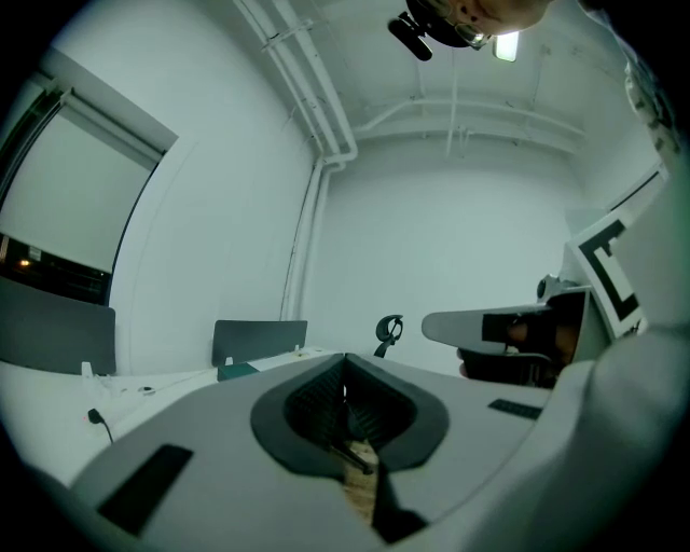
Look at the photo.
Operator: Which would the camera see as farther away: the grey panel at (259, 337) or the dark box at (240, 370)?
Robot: It would be the grey panel.
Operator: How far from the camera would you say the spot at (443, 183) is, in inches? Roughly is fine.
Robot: Roughly 59in.
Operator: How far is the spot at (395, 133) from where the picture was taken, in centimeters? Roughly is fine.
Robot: 165cm or so.
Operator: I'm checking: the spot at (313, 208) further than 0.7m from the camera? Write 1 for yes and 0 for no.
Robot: 1
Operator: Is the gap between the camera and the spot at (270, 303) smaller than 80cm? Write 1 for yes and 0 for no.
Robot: 0
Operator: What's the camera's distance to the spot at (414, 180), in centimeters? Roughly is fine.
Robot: Approximately 161cm.
